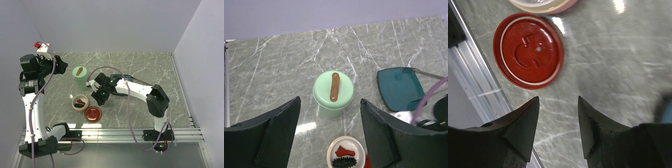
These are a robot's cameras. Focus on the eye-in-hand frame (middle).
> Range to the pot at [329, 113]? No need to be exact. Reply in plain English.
The camera is separated from the pot at [329, 113] by 41 cm.
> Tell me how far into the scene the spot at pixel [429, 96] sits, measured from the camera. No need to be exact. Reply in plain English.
In camera coordinates, the spot at pixel [429, 96] has a depth of 57 cm.
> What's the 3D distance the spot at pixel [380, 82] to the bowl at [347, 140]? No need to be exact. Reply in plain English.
As the crow flies, the spot at pixel [380, 82] to the bowl at [347, 140] is 26 cm.
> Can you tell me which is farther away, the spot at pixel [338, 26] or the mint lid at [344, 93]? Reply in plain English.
In terms of distance to the camera, between the spot at pixel [338, 26] and the mint lid at [344, 93] the larger belongs to the spot at pixel [338, 26].
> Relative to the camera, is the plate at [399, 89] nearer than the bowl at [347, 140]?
No.
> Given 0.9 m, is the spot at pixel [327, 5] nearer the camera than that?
Yes.
